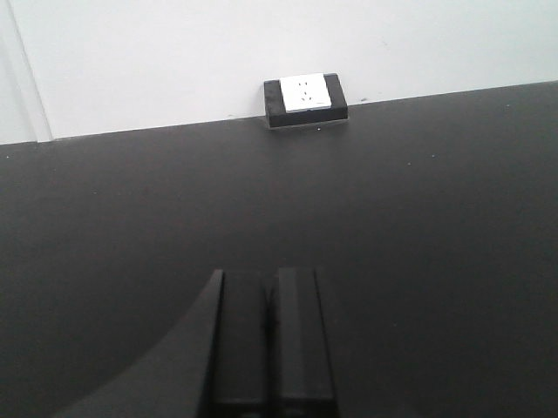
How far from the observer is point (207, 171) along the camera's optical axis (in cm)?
63.2

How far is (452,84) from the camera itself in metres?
0.884

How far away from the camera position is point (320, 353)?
3.26 inches

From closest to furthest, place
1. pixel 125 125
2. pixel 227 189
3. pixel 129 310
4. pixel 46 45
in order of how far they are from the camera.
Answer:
pixel 129 310
pixel 227 189
pixel 46 45
pixel 125 125

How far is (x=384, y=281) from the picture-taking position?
376 millimetres

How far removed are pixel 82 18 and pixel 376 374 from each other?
83.3 cm

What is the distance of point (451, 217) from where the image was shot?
0.460 meters

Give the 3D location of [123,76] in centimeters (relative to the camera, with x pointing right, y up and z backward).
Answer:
(-27.0, 21.6, -80.9)

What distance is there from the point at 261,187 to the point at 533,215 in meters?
0.310

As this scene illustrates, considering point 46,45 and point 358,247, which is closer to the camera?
point 358,247

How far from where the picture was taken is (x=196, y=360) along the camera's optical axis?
79 millimetres

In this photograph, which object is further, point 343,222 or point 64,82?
point 64,82

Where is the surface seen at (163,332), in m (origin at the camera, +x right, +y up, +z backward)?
(-0.083, -0.113, -0.345)

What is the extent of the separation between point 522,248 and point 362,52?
0.546m

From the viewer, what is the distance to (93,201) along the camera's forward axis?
0.576m

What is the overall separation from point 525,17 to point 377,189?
582mm

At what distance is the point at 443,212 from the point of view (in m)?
0.471

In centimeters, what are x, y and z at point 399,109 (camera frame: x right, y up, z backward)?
(25.3, 15.7, -82.3)

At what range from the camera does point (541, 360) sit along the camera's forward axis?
0.944 ft

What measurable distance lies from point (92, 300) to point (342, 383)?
0.363m

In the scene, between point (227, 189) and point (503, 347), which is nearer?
point (503, 347)

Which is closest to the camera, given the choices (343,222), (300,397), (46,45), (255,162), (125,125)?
(300,397)

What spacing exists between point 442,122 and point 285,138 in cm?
26.8
